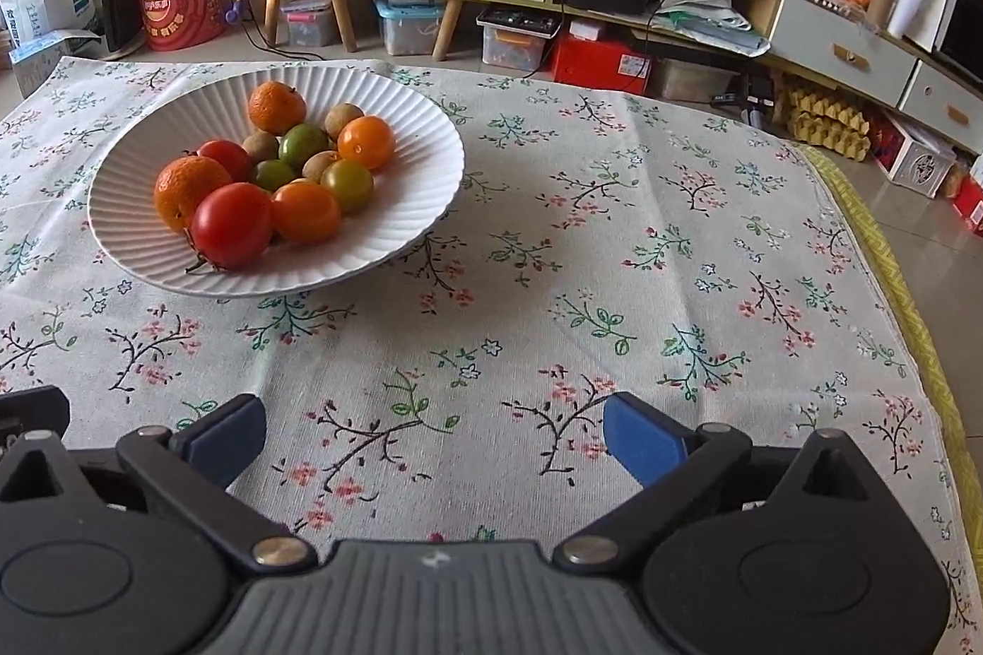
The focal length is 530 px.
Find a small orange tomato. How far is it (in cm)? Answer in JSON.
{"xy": [365, 141], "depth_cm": 27.6}
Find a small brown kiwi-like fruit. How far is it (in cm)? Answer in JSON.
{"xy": [341, 113], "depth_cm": 29.9}
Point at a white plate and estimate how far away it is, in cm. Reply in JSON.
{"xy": [416, 186], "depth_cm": 27.5}
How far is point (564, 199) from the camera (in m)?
0.32
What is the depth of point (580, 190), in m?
0.32
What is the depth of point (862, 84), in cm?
93.4
